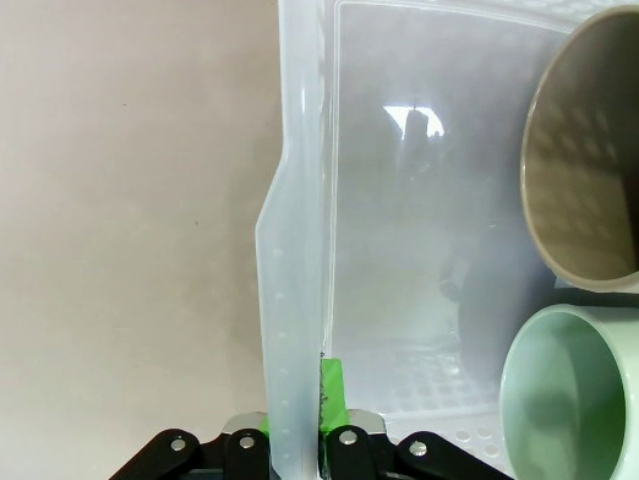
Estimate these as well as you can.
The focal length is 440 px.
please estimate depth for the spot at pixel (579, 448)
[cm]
18.3cm
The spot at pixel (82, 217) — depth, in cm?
18.0cm
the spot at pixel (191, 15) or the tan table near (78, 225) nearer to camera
the spot at pixel (191, 15)
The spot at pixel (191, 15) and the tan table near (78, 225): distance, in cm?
10.5cm
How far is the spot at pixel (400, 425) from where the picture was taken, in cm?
22.7cm
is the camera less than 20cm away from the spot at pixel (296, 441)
yes
